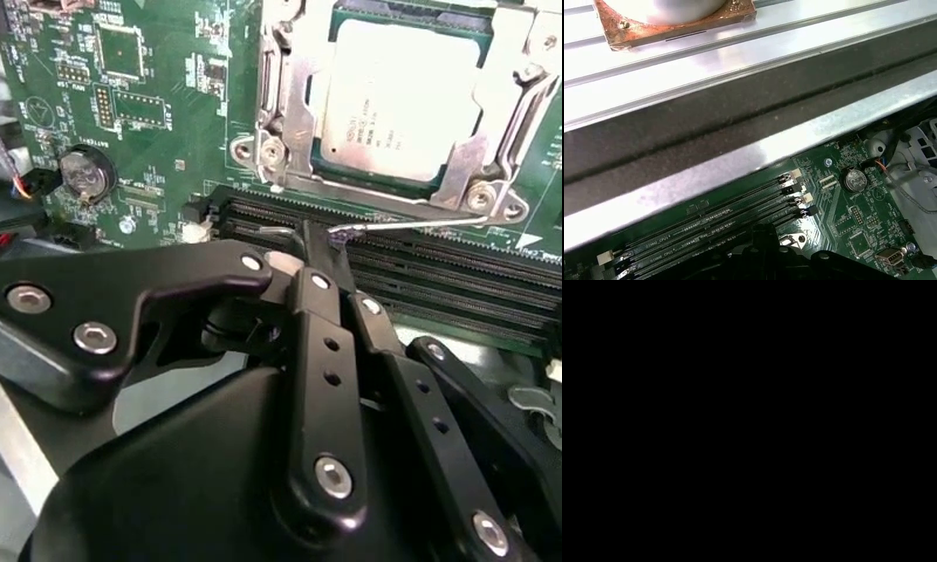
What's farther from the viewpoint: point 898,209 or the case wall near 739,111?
Point 898,209.

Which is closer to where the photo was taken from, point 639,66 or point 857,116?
Point 857,116.

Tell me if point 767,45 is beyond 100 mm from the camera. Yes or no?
Yes.

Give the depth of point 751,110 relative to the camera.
Around 45 mm.

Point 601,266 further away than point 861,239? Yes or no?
No.

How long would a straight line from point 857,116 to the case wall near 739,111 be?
Around 27 mm.

